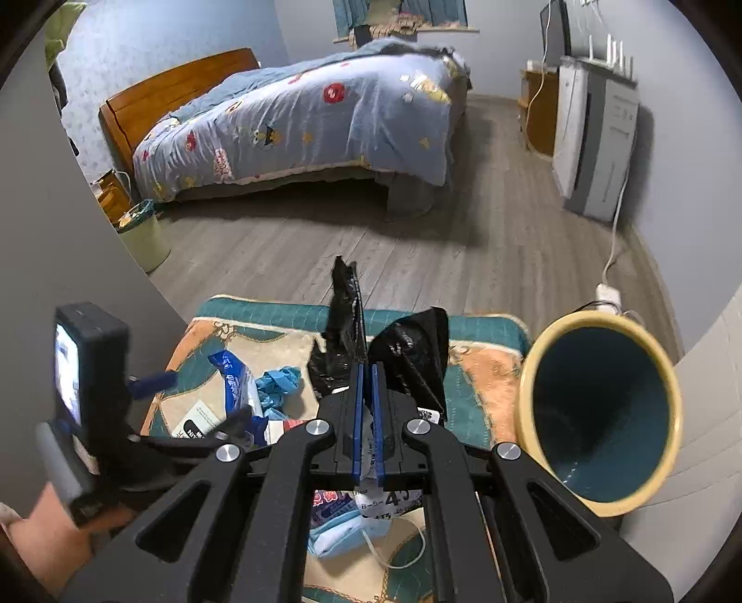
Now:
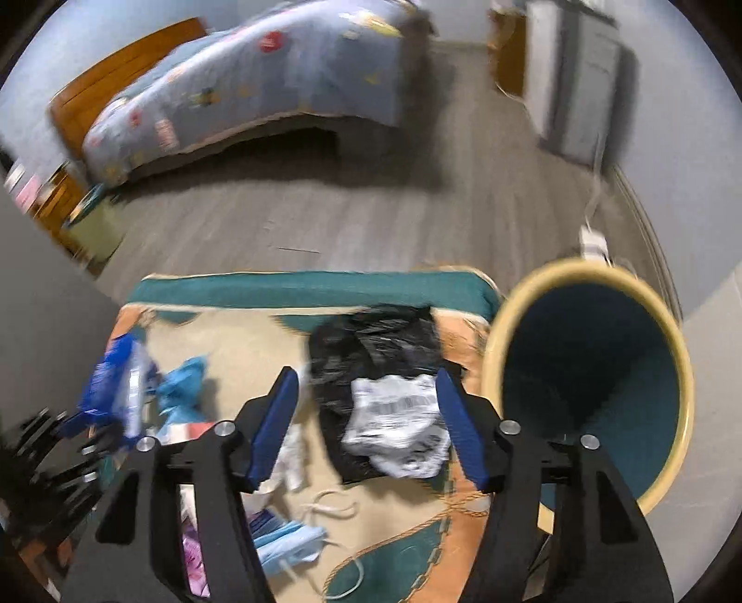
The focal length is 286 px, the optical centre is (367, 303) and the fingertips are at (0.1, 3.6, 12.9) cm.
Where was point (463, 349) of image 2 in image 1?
[504, 376]
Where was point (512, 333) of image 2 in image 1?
[540, 365]
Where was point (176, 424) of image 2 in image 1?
[274, 420]
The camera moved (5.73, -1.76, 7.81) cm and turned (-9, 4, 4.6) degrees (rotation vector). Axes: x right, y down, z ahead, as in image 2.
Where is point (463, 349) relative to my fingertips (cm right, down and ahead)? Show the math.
Match in image 1: (504, 376)
Lens distortion: too large to triangulate
Estimated depth ≈ 22.6 cm
Right of the camera ≈ 8.0 cm
Down from the camera ≈ 3.8 cm
Offset = (right, down, depth) - fingertips = (8.0, 3.8, 22.6) - (0.1, 3.6, 12.9) = (7.9, 0.2, 9.7) cm
Between the fingers? no
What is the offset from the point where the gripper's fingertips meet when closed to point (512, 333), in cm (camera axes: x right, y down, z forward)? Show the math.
Match in image 1: (540, 365)
Lens distortion: too large to triangulate
Estimated depth ≈ 20.9 cm
Right of the camera ≈ 11.7 cm
Down from the camera ≈ 2.4 cm
Offset = (right, down, depth) - fingertips = (11.7, 2.4, 20.9) - (0.1, 3.6, 12.9) = (11.6, -1.2, 8.0) cm
Between the fingers? no
